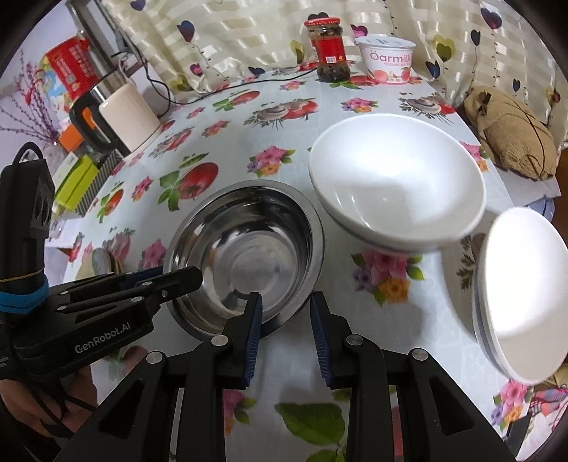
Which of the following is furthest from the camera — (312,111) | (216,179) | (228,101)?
(228,101)

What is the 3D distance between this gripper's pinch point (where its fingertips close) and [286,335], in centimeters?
3.6

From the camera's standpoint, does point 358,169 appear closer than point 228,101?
Yes

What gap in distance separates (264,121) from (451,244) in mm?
310

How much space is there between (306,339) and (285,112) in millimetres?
314

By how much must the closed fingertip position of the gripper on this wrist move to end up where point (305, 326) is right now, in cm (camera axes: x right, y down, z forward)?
(1.5, 2.4, 1.8)

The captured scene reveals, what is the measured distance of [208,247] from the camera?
177 mm

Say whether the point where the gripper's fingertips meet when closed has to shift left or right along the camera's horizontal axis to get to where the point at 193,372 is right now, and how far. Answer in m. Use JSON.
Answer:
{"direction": "left", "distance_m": 0.031}

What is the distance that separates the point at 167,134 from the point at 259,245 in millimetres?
434

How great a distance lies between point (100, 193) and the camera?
0.408 meters

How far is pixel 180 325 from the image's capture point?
13.2 centimetres

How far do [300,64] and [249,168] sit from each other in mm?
395

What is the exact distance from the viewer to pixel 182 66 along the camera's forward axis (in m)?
0.413

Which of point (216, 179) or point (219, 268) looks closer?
point (219, 268)

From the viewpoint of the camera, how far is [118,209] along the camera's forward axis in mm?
320

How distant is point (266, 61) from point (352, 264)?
0.538 metres

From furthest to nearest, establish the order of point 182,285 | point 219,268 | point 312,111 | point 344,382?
point 312,111 → point 219,268 → point 182,285 → point 344,382

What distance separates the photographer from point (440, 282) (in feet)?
0.428

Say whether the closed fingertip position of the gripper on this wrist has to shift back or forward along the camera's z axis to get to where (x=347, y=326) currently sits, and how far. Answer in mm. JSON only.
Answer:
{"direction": "back", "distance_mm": 43}

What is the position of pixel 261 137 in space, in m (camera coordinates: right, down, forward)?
(-0.030, -0.143, 0.277)

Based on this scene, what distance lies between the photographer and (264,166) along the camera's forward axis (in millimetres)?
242

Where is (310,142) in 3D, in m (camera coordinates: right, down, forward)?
(0.033, -0.120, 0.243)

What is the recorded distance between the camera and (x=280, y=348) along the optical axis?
0.472 ft

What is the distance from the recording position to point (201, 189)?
25.6 cm

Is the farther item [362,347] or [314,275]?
[314,275]

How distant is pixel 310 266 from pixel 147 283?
0.337 ft

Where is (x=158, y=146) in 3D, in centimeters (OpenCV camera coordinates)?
(-27.8, -21.3, 39.7)
